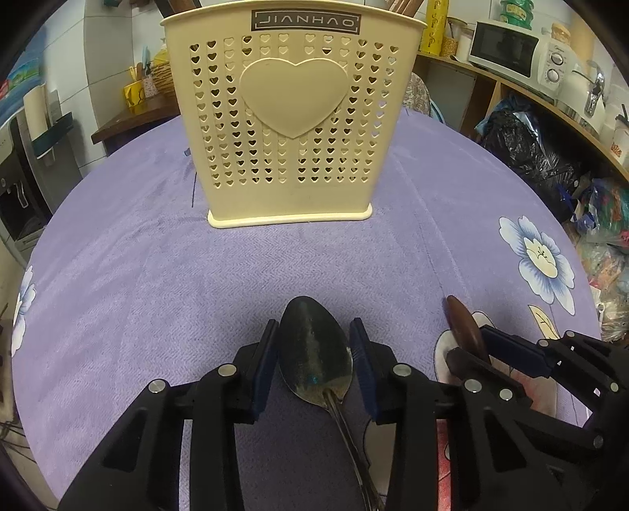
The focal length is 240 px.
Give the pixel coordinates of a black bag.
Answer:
(523,146)

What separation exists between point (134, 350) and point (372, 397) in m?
0.134

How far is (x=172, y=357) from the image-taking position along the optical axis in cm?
11.1

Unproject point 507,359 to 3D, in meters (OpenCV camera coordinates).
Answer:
(0.115, 0.057, 0.102)

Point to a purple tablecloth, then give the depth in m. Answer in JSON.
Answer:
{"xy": [138, 254], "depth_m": 0.150}

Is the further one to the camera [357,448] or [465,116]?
[465,116]

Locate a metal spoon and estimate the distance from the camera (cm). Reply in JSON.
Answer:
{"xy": [314, 354], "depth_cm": 10.0}

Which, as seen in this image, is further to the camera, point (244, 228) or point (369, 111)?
point (244, 228)

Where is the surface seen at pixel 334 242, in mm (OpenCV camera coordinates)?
(14, -15, 172)

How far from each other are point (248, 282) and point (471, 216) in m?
0.222

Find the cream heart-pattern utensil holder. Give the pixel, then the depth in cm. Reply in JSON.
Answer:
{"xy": [293, 118], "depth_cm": 11.6}

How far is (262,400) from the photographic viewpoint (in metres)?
0.074

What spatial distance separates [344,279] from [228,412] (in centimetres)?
10.8

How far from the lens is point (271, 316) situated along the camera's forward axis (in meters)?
0.134

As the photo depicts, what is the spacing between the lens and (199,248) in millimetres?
159

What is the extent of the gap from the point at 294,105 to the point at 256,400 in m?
0.136

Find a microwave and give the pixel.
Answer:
(506, 48)

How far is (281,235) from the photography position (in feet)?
0.564

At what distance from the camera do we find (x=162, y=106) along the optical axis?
49.2 cm

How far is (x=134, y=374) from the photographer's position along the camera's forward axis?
0.328 ft

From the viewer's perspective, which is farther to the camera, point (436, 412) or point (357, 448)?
point (357, 448)

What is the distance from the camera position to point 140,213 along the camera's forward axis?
0.177 m
